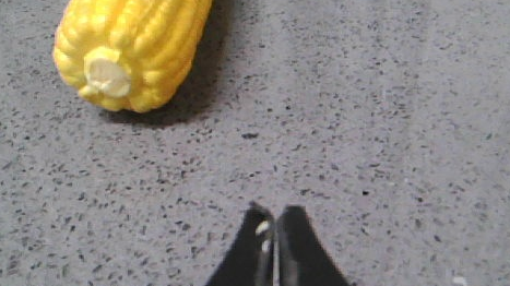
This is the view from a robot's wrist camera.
(1) Determine how far the end effector tips are from the corn.
Solution: ~102 millimeters
